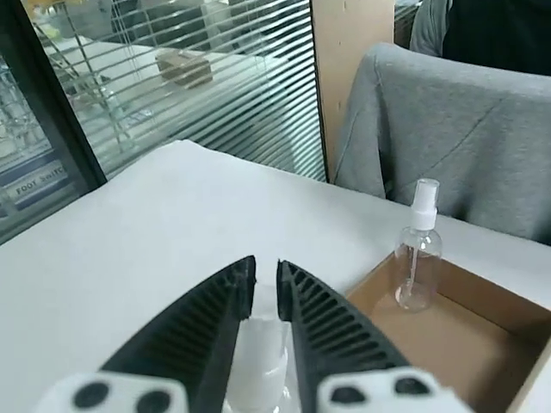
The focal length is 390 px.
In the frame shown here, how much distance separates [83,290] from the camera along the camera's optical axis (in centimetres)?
48.3

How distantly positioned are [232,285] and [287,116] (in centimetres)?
99.4

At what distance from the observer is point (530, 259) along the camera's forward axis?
1.365 feet

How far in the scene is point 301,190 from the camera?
57.7 centimetres

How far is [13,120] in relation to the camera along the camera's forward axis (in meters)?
0.61

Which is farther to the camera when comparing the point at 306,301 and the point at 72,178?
the point at 72,178

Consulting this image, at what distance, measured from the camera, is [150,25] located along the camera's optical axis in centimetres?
71.2

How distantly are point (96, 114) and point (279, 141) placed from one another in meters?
0.50

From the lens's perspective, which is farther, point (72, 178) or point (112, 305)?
point (72, 178)

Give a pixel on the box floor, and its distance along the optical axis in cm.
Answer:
(447,335), 36.4 cm

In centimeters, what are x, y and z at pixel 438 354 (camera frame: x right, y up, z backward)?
(13.9, -13.3, -35.2)

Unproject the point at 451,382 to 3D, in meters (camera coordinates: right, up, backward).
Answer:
(0.141, -0.149, -0.330)

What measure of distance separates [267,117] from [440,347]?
77.6 cm

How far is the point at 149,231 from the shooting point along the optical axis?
55.6 centimetres

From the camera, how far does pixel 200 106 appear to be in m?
0.86

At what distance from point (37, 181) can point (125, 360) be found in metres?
0.70

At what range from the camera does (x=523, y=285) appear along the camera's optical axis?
0.39m
